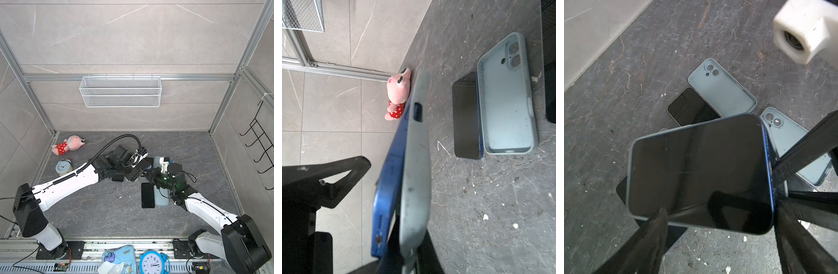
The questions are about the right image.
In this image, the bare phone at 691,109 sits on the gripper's left.
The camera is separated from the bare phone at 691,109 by 13 inches.
